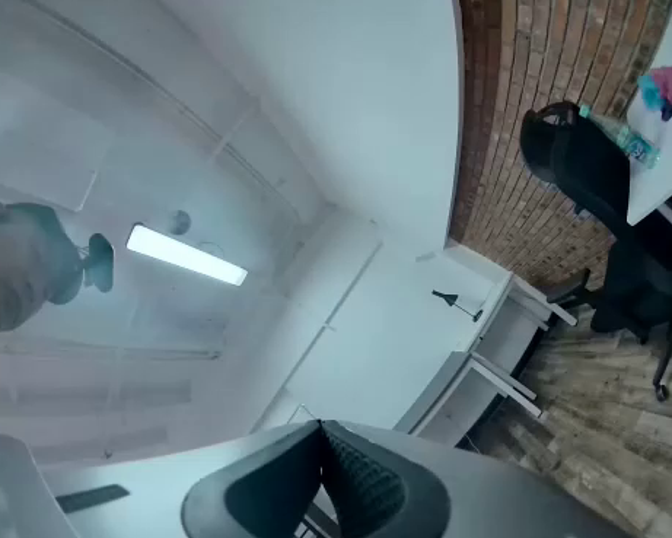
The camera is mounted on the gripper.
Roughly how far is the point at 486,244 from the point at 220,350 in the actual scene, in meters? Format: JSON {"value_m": 3.58}
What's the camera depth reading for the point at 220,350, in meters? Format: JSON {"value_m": 2.89}
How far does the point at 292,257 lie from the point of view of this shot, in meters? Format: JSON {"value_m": 2.96}
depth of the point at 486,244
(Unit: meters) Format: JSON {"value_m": 1.82}
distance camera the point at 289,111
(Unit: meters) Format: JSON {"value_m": 1.61}
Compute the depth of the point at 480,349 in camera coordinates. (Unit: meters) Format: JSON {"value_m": 1.84}
